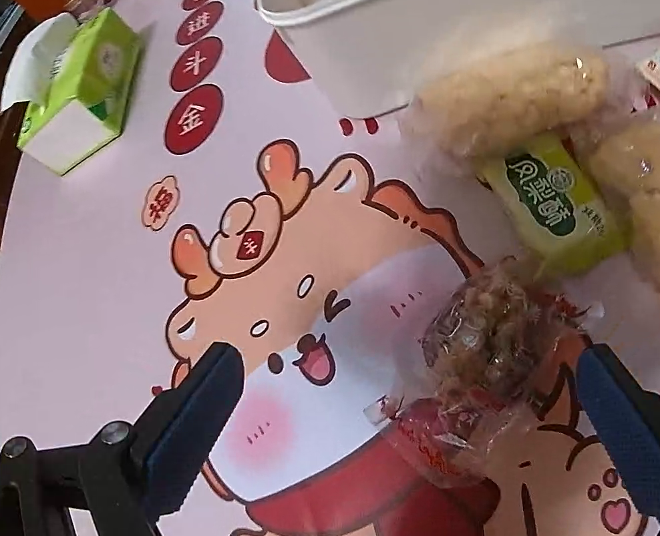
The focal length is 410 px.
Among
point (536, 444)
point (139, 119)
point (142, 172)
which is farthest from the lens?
point (139, 119)

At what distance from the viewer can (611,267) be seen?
15.0 centimetres

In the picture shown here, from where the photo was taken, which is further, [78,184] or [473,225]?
[78,184]

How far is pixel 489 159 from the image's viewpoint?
6.32 inches

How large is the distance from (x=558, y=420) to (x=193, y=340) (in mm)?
186

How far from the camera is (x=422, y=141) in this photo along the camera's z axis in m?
0.186

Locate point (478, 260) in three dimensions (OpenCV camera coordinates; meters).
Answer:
(0.066, -0.003, 0.175)

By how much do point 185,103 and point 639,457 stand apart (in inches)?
13.15

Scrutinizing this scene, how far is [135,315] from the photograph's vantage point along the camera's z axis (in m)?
0.243

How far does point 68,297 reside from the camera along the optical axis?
27.9 cm

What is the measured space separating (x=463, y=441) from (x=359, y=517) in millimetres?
59

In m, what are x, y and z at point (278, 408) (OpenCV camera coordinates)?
(-0.027, 0.067, 0.190)

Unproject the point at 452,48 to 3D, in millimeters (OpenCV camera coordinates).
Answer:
(56, -105, 170)

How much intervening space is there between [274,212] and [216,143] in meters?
0.078

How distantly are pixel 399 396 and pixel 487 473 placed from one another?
0.051m

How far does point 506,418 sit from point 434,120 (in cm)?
13.2

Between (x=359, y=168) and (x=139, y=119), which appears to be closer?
(x=359, y=168)

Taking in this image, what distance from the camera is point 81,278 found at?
27.7cm

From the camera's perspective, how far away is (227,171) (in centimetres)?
24.7

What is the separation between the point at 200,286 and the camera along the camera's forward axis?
228 millimetres

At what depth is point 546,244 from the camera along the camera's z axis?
0.148 m

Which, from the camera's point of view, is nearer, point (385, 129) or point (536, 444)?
point (536, 444)

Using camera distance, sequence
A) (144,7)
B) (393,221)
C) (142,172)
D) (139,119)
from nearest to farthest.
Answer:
(393,221), (142,172), (139,119), (144,7)
